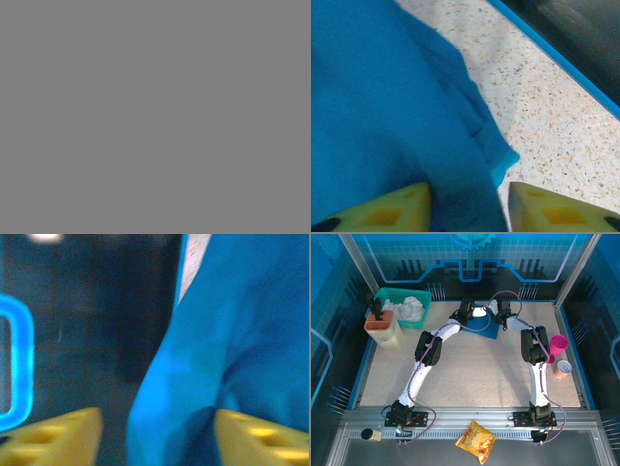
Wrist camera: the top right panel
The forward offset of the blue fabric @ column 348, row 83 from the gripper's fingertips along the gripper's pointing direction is 0.023 m.
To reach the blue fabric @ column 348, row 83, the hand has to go left.
